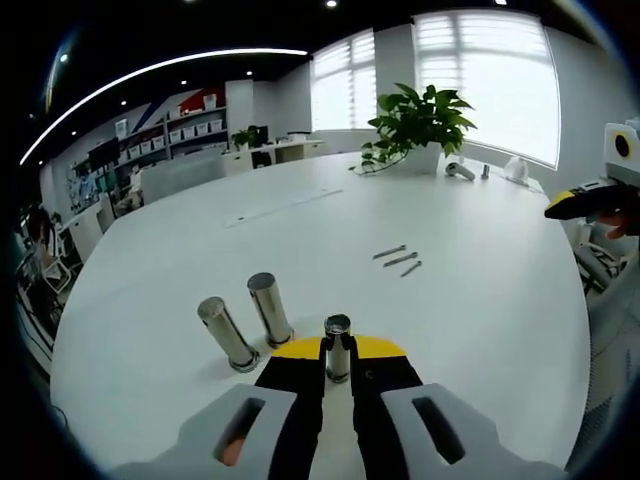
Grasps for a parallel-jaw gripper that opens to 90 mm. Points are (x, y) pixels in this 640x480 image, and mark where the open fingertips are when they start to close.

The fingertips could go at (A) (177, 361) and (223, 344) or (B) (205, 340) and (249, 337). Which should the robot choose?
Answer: B

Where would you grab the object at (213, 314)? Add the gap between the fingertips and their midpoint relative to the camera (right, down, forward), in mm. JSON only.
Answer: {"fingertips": [[203, 345], [251, 323]], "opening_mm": 40, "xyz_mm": [-76, 64, 127]}

